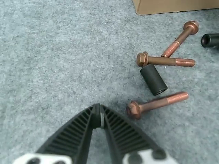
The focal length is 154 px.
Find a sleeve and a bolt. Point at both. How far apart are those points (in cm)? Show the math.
Sleeve: pixel (154, 79), depth ≈ 17.6 cm
Bolt: pixel (157, 102), depth ≈ 17.0 cm
Offset across the image ≈ 2.6 cm
Depth offset = 17.6 − 17.0 = 0.6 cm
Distance = √(offset across the image² + depth offset²) = √(2.6² + 0.6²) = 2.7 cm
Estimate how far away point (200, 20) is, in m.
0.24
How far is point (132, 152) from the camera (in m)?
0.08
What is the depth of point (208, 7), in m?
0.25
